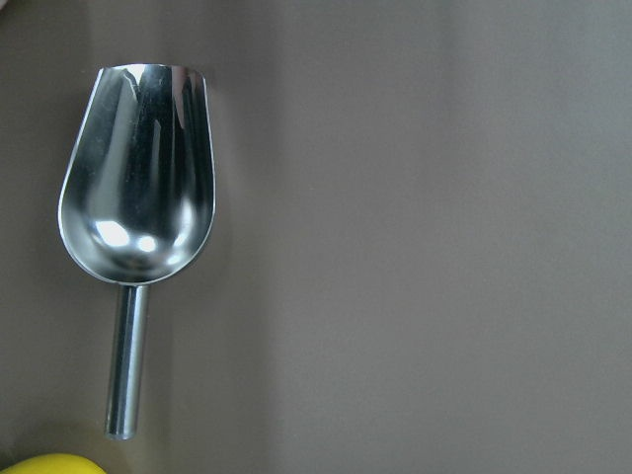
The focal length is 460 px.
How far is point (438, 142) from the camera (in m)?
0.32
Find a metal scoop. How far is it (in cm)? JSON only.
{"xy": [136, 201], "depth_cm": 29.8}
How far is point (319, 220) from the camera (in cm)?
32.2
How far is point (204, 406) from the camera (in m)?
0.34
